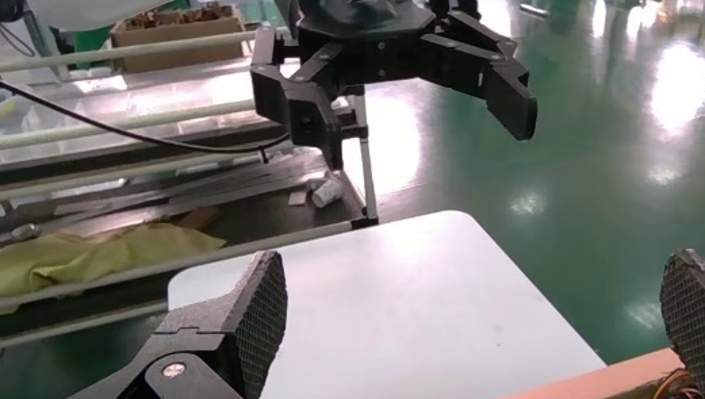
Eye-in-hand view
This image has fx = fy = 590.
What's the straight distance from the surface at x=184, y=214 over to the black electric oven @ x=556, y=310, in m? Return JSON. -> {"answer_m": null}
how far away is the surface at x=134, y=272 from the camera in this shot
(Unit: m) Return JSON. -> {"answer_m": 1.5}
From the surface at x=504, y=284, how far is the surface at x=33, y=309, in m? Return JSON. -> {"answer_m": 1.1}
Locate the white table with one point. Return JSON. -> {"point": [397, 310]}
